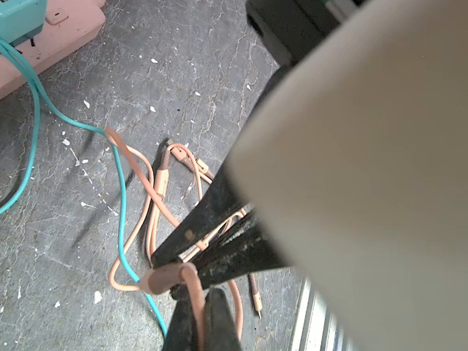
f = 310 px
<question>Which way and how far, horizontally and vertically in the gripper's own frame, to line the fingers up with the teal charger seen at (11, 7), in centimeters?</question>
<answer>It's 11 cm to the left and 7 cm up.</answer>
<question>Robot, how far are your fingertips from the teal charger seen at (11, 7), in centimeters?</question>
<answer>Distance is 19 cm.</answer>
